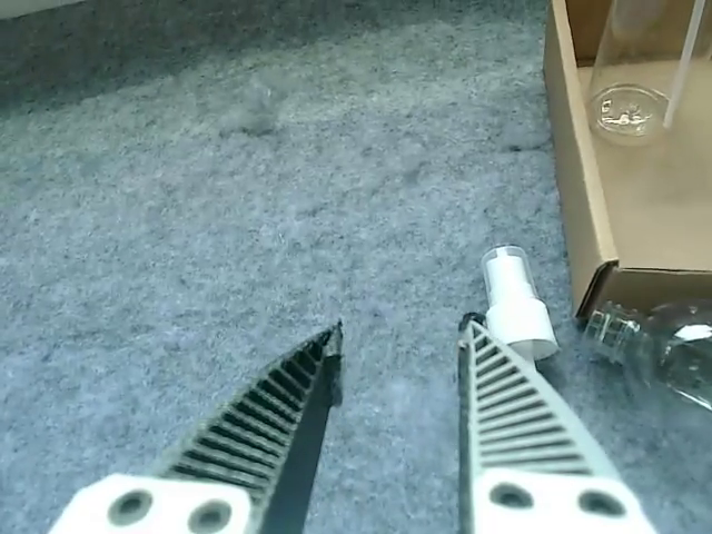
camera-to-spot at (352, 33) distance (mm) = 310
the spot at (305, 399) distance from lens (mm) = 104
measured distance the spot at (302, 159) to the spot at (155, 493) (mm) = 209
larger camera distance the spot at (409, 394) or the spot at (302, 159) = spot at (302, 159)
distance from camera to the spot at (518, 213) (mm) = 223
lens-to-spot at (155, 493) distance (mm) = 74
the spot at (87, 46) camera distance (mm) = 356
